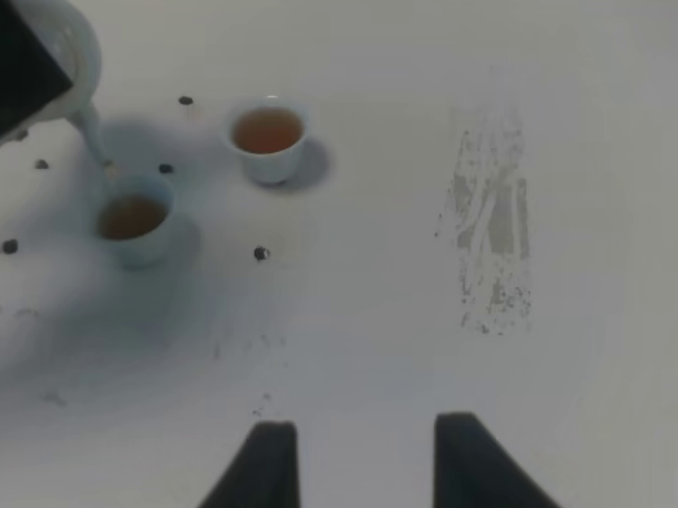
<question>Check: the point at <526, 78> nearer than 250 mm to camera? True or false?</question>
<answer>False.</answer>
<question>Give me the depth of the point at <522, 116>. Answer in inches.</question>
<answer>About 21.6 in.</answer>
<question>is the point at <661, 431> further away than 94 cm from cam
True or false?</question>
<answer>False.</answer>
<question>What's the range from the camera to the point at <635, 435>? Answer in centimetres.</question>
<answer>Roughly 39.2 cm.</answer>
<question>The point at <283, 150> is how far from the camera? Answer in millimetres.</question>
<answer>Maybe 479 mm.</answer>
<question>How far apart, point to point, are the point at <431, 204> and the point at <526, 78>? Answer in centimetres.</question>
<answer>It comes to 14.5 cm.</answer>
